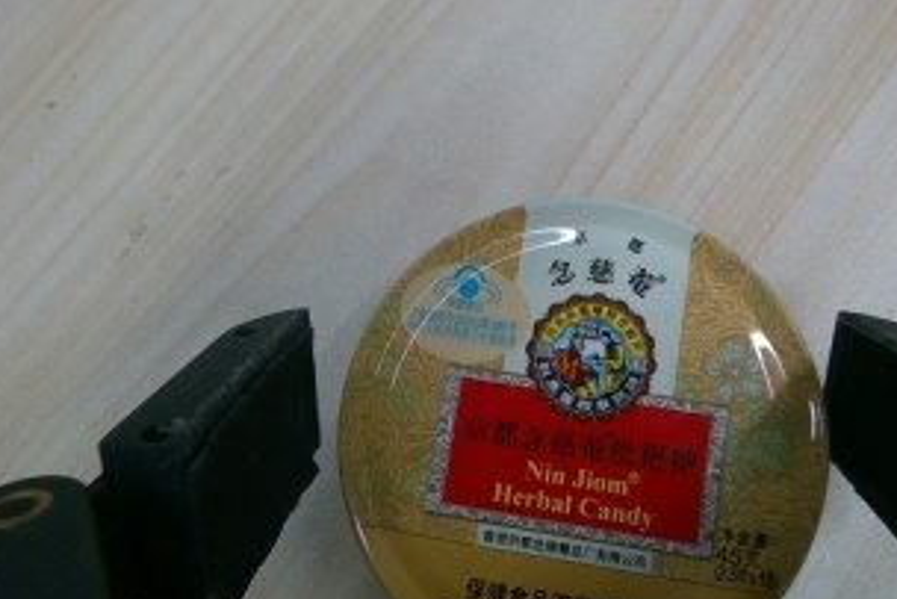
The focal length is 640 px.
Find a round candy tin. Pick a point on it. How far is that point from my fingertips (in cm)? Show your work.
Where the fingertips would meet: pixel (571, 340), depth ≈ 11.2 cm
Round candy tin: pixel (585, 423), depth ≈ 9.1 cm
Ahead = object depth - fingertip depth = 9.1 - 11.2 = -2.1 cm
Right of the fingertips ≈ 0.0 cm
Down from the fingertips ≈ 1.1 cm
Distance = sqrt(ahead^2 + right^2 + down^2) = sqrt((-2.1)^2 + 0.0^2 + 1.1^2) = 2.4 cm
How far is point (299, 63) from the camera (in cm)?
12.7
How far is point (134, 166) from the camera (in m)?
0.127
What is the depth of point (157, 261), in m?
0.124
